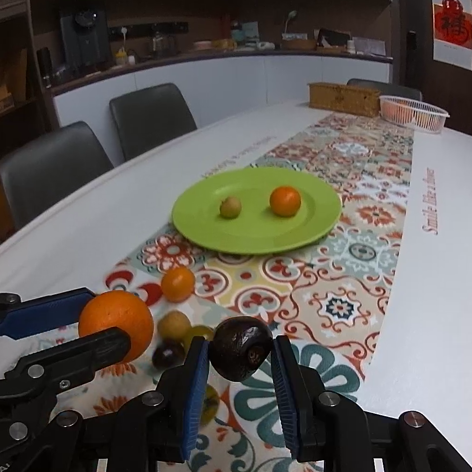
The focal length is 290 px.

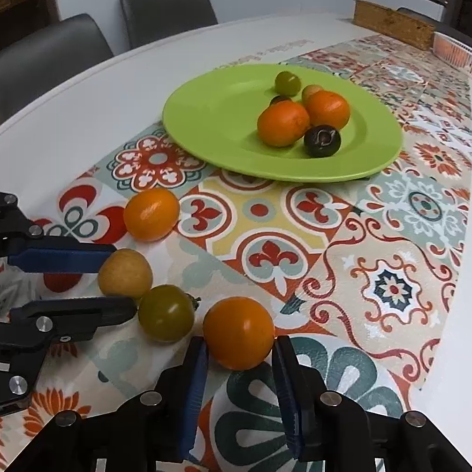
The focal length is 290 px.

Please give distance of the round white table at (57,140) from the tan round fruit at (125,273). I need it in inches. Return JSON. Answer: {"estimate_in": 9.4}
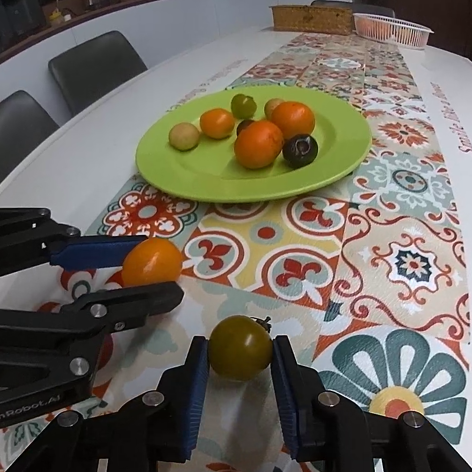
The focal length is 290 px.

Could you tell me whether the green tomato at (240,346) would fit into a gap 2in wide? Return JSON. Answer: {"estimate": true}
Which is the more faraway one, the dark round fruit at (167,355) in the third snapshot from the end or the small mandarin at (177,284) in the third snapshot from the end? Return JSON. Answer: {"estimate": "small mandarin"}
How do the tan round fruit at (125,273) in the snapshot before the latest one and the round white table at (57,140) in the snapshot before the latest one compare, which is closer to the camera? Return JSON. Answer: {"estimate": "tan round fruit"}
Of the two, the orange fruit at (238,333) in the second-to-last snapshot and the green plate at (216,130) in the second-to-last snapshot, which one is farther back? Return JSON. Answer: {"estimate": "green plate"}
